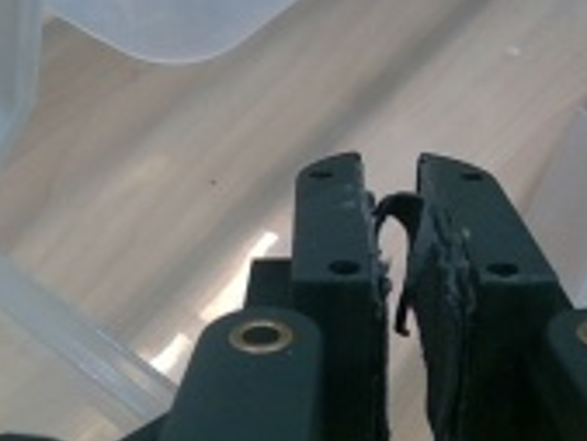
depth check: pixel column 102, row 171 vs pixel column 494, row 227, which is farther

pixel column 102, row 171

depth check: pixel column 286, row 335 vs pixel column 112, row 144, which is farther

pixel column 112, row 144

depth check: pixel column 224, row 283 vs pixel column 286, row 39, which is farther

pixel column 286, row 39

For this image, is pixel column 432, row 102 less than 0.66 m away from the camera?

Yes.

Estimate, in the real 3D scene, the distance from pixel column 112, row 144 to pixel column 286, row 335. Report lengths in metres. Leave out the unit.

0.199

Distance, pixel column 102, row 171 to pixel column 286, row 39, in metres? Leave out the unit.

0.100

